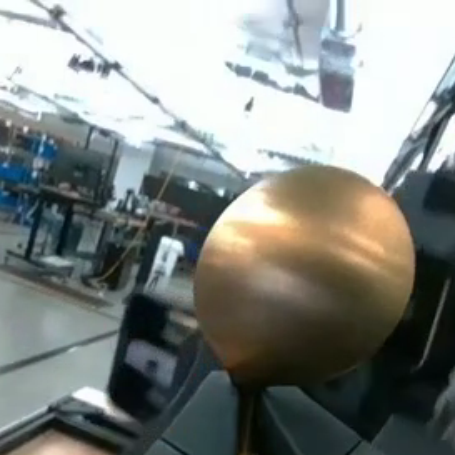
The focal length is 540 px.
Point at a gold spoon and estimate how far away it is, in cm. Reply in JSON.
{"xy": [305, 267], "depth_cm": 9.1}
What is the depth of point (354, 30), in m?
4.52
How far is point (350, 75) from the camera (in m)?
4.83
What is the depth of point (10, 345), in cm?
358.0
